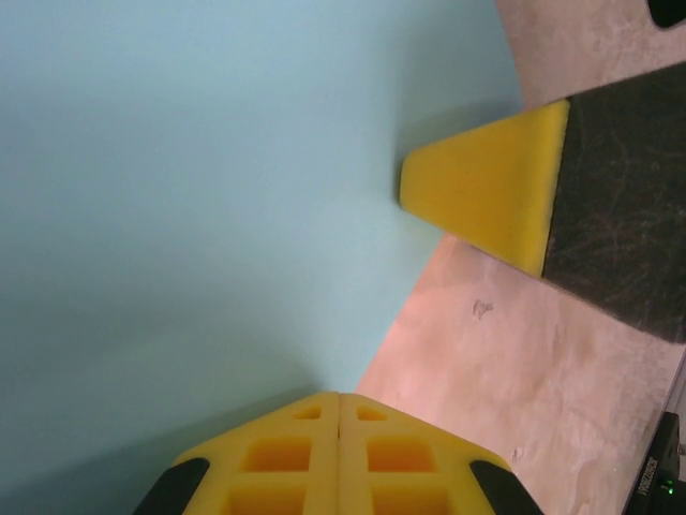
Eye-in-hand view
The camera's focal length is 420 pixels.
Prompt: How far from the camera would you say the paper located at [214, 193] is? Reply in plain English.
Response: Relative to the camera, the paper located at [214, 193] sits at a depth of 7.7 centimeters.

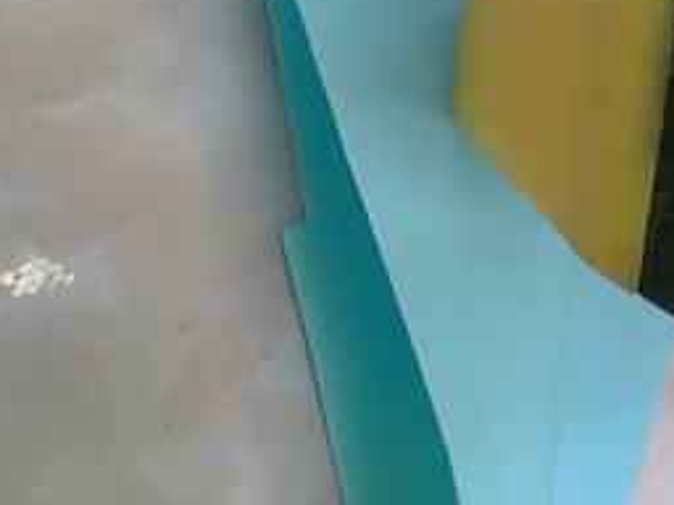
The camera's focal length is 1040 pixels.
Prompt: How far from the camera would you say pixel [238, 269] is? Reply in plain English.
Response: Relative to the camera, pixel [238, 269] sits at a depth of 11.5 centimeters.

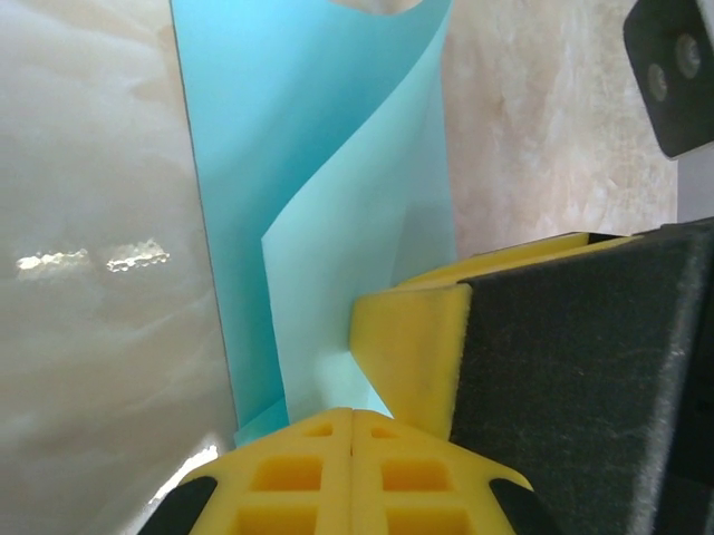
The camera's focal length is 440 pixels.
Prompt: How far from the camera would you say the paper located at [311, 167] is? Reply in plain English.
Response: Relative to the camera, the paper located at [311, 167] sits at a depth of 11.1 centimeters.

